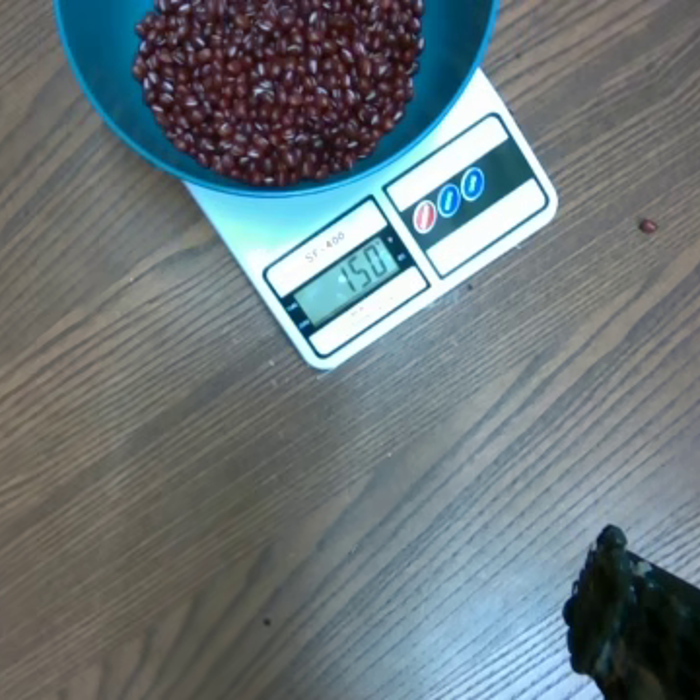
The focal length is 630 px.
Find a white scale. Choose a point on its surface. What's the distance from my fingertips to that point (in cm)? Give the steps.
Where the fingertips would meet: at (281, 575), depth ≈ 9.5 cm
White scale: at (352, 253), depth ≈ 32.0 cm
Forward = object depth − fingertip depth = 32.0 − 9.5 = 22.5 cm
Right of the fingertips ≈ 3.4 cm
Down from the fingertips ≈ -8.3 cm
Total distance = √(forward² + right² + down²) = √(22.5² + 3.4² + (-8.3)²) = 24.2 cm
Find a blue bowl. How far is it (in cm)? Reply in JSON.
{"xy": [88, 41], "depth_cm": 25.3}
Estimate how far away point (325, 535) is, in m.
0.345
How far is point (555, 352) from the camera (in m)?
0.337
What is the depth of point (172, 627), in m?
0.350
